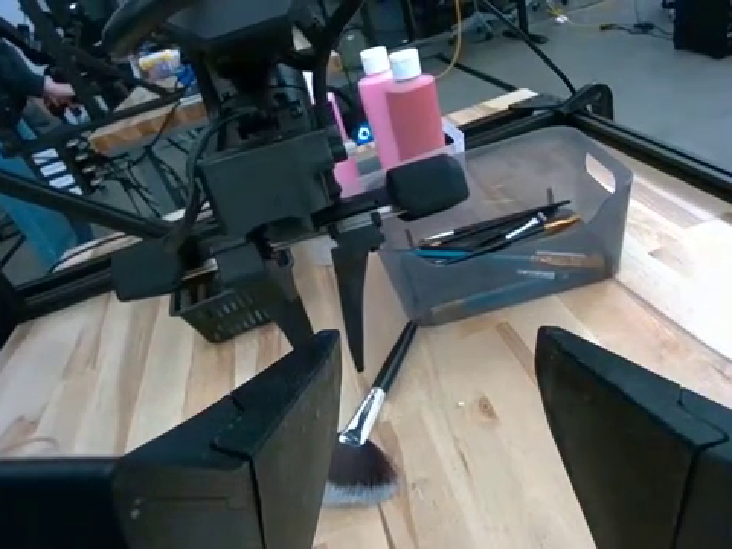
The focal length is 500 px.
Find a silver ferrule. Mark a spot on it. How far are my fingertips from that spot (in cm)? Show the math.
Where the fingertips would meet: at (451, 359), depth ≈ 10.9 cm
Silver ferrule: at (354, 435), depth ≈ 32.5 cm
Ahead = object depth - fingertip depth = 32.5 - 10.9 = 21.6 cm
Right of the fingertips ≈ -4.3 cm
Down from the fingertips ≈ 8.7 cm
Total distance = √(ahead² + right² + down²) = √(21.6² + (-4.3)² + 8.7²) = 23.7 cm
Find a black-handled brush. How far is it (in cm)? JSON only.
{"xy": [362, 482], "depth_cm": 30.1}
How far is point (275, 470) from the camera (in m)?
0.067
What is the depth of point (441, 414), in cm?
32.9
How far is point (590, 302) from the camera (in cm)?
37.9
